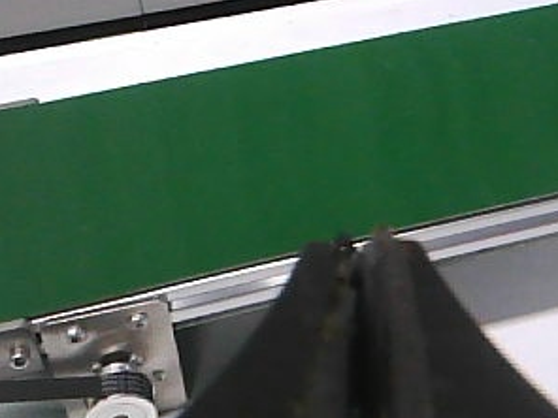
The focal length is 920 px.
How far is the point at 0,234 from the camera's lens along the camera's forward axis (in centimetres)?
41.8

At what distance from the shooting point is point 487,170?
1.344ft

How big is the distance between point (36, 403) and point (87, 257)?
5.9 centimetres

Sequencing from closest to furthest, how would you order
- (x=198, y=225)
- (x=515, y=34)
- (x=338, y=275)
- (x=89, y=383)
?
(x=338, y=275)
(x=89, y=383)
(x=198, y=225)
(x=515, y=34)

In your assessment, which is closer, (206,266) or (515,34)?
(206,266)

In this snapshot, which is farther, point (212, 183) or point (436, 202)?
point (212, 183)

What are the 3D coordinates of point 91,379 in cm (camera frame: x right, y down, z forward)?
(-7.2, 6.5, 38.1)

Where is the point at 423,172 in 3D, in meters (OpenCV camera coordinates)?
(0.065, -0.016, 0.414)

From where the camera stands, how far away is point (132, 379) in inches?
15.19

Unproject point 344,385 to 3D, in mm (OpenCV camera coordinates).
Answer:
(6, 16, 90)

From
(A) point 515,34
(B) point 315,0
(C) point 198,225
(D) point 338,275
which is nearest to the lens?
(D) point 338,275

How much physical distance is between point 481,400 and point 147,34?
0.609 metres

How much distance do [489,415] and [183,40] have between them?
1.958ft

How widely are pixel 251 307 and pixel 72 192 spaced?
10.1cm

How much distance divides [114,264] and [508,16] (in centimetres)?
25.7

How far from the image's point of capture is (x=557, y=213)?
0.394 m

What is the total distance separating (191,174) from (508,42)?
0.609 feet

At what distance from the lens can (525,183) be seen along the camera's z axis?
40.0 cm

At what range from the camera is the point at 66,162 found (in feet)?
1.479

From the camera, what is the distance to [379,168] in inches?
16.55

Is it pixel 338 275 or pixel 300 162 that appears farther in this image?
pixel 300 162

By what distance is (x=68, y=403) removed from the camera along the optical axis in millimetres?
386

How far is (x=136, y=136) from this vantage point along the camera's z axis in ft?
1.508
